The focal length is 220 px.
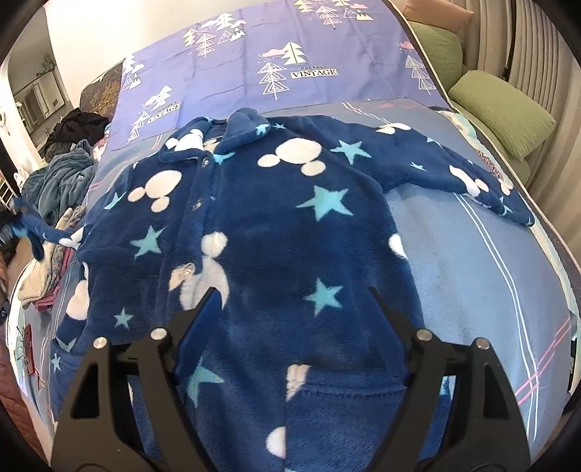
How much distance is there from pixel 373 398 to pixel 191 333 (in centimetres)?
11.2

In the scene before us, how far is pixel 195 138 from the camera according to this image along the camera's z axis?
12.92 inches

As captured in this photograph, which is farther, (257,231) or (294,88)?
(294,88)

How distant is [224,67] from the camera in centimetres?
68.4

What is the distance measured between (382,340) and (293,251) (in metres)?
0.12

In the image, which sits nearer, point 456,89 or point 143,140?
point 143,140

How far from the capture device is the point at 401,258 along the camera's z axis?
6.52 inches

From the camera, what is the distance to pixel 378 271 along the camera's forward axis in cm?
16.7

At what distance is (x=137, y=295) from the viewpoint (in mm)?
179

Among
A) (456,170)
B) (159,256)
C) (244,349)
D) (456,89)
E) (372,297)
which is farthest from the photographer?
(456,89)

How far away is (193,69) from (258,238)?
0.98 meters

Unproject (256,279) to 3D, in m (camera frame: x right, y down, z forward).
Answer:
(-0.028, 0.040, 0.178)

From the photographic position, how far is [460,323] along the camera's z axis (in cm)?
13.6

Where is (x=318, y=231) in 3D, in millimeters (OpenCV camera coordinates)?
(24, 1, 193)

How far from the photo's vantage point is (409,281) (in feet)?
0.50

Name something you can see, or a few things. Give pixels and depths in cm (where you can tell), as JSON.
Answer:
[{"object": "bed", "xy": [483, 276]}, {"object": "blue fleece jacket", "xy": [261, 232], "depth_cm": 20.5}]

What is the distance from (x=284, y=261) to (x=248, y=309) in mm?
49

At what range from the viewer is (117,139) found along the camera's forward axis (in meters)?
0.71
